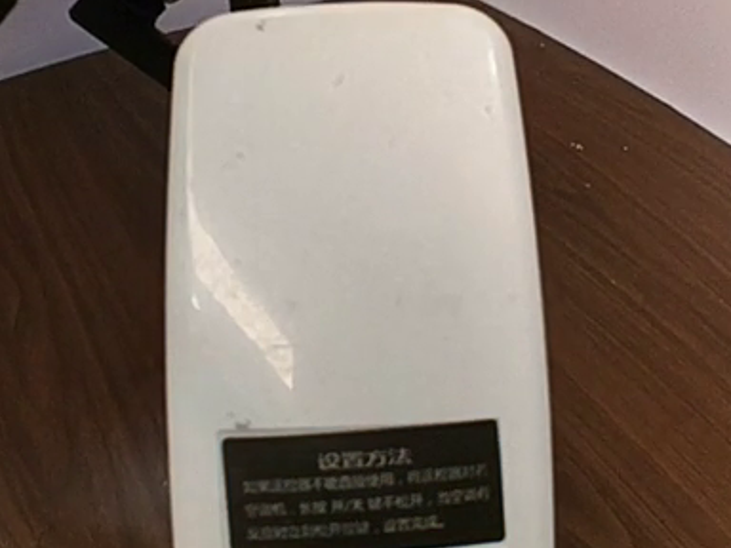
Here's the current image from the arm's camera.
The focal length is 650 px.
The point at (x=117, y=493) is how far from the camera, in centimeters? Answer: 26.3
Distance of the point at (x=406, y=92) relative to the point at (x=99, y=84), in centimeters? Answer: 51.1
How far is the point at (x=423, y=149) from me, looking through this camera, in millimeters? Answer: 91
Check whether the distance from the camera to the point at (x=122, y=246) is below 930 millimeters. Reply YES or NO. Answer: YES
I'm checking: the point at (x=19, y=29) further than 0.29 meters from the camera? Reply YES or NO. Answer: YES
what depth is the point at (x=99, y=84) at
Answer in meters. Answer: 0.521
